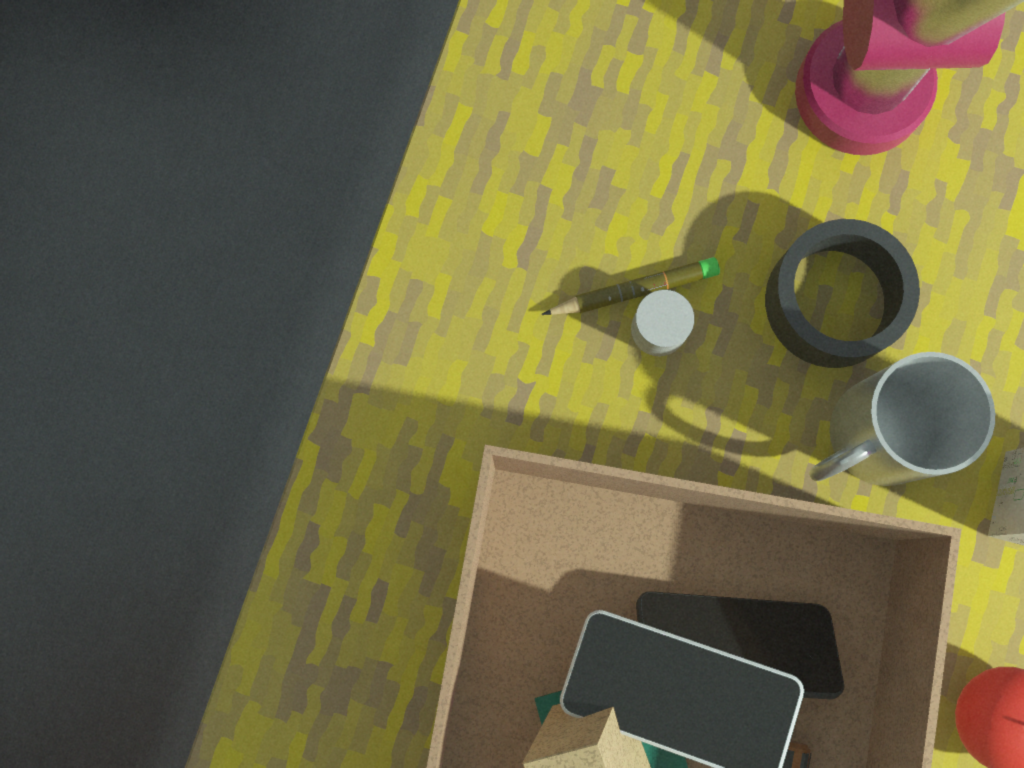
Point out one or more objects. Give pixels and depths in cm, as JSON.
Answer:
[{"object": "mug", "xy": [913, 420], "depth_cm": 92.6}, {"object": "phone", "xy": [682, 694], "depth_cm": 82.7}]

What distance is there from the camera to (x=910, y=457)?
3.024 ft

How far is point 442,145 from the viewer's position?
0.960 m

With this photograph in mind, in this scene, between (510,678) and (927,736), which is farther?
(510,678)

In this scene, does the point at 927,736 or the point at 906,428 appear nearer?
the point at 927,736

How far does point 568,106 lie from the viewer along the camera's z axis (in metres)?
0.964

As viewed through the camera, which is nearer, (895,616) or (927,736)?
(927,736)

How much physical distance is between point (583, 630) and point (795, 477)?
19.9 cm

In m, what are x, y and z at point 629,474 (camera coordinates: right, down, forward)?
(0.073, 0.056, 0.805)

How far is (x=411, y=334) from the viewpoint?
0.940 metres

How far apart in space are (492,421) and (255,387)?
0.842m

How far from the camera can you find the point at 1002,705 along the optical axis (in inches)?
33.13

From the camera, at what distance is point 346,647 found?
0.908 metres

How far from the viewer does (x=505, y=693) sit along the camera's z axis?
90.0 centimetres

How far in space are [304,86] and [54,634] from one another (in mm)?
798

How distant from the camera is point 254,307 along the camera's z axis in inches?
67.80

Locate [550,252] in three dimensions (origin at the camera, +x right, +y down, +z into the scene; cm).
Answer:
(2.8, -9.7, 94.8)

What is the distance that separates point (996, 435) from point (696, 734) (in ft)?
1.035
